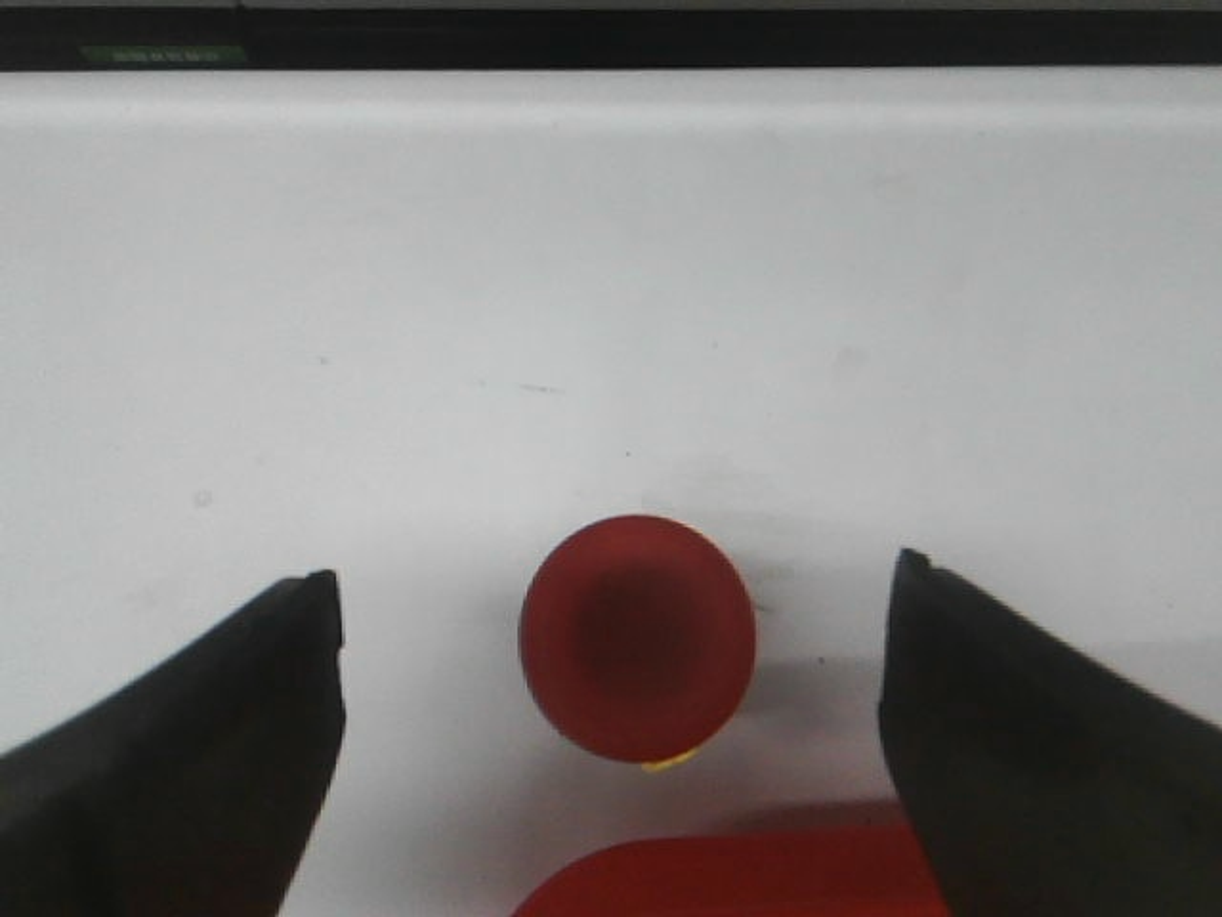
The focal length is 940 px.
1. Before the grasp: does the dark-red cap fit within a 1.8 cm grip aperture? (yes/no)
no
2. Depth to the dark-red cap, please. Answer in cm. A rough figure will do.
approximately 14 cm
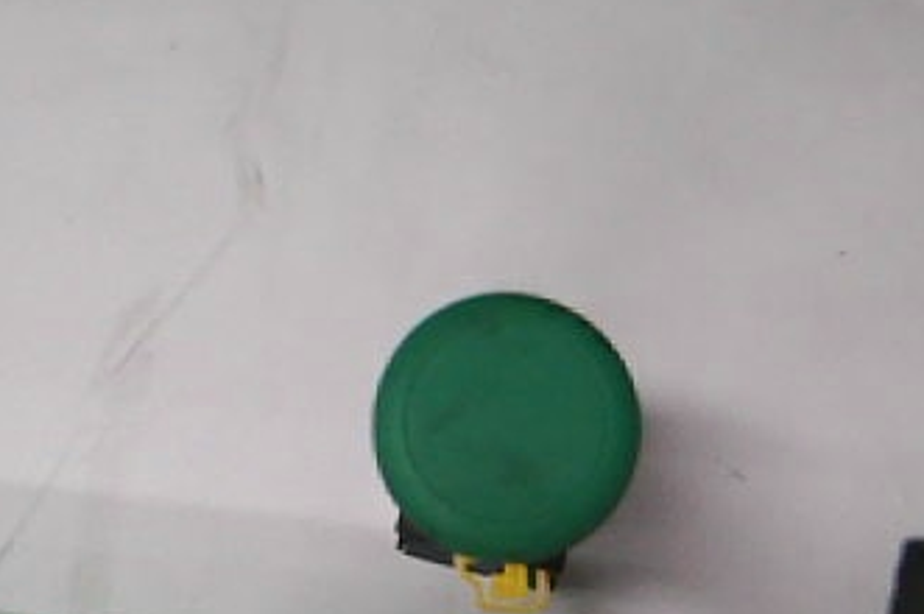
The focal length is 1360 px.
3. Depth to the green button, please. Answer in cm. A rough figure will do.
approximately 18 cm
